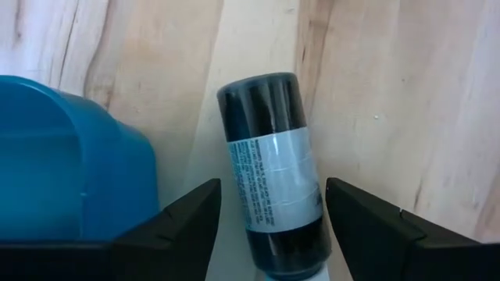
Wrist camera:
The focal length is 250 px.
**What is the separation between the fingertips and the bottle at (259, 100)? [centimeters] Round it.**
4 cm

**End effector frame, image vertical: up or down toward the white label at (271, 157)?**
up

